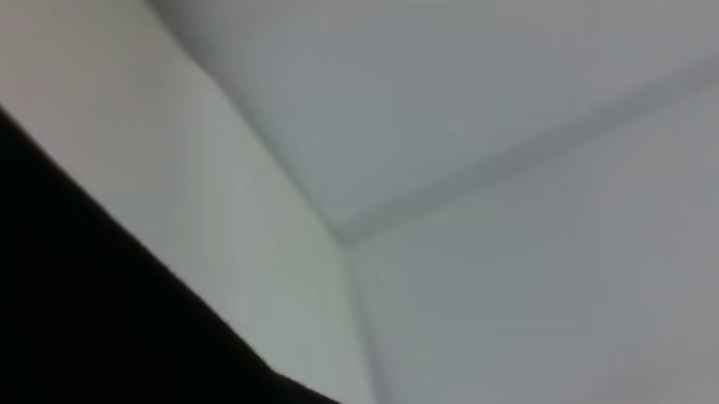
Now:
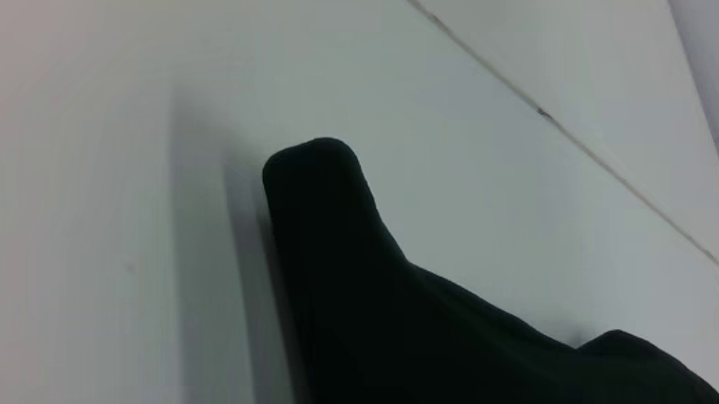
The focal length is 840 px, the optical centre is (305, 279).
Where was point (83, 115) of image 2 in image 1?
out of view
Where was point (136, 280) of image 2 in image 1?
out of view
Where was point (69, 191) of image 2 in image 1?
out of view
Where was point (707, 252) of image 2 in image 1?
out of view
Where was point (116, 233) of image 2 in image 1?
out of view
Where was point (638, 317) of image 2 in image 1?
out of view
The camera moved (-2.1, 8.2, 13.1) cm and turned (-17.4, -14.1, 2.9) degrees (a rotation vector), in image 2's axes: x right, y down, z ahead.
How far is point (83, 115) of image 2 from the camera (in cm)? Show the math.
In image 1: out of view, so can't triangulate
Depth by eye ≈ 19.2 cm
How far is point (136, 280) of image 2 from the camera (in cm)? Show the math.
In image 1: out of view, so can't triangulate
Depth by eye ≈ 18.8 cm
